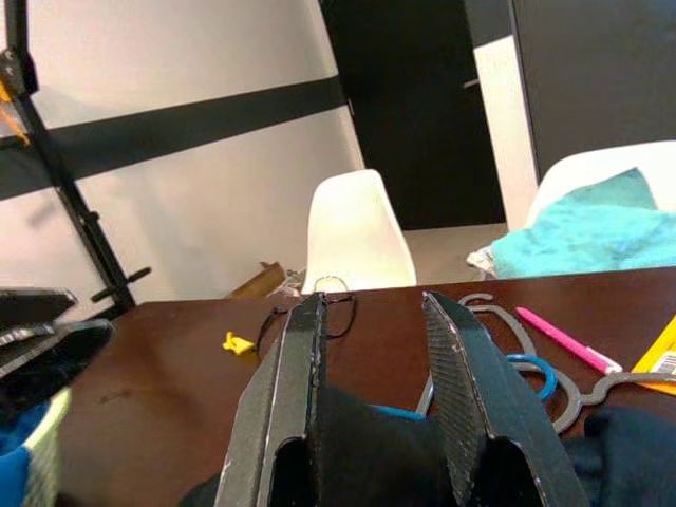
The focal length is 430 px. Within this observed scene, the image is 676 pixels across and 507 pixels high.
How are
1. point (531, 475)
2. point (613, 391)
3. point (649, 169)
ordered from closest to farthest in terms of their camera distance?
point (531, 475) → point (613, 391) → point (649, 169)

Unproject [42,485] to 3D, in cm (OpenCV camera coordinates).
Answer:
(-22.9, 18.4, 33.6)

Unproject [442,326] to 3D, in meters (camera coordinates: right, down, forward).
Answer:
(0.023, 0.017, 0.095)

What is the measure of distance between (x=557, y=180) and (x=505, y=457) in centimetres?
92.0

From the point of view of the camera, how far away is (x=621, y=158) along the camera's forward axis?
813 millimetres

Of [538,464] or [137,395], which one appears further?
[137,395]

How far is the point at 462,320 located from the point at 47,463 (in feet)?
1.277

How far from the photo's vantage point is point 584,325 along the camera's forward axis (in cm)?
39.0

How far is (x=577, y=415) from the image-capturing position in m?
0.302

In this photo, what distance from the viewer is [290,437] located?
6.7 centimetres

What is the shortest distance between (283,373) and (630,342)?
1.235ft

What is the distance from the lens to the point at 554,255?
70.3 cm

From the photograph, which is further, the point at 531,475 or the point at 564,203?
the point at 564,203

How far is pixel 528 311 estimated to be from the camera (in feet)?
1.420

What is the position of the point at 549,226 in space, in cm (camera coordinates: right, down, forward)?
(38.1, -4.0, 77.0)

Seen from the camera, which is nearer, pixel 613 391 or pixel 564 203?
pixel 613 391

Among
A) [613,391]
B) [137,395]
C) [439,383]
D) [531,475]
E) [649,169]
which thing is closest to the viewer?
[531,475]

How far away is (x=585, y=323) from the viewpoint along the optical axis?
0.393 metres

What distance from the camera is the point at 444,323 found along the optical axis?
0.094 metres

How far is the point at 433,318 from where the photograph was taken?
0.333ft

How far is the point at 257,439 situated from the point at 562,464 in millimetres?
46

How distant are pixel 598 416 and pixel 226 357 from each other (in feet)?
1.409

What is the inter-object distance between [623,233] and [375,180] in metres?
0.686
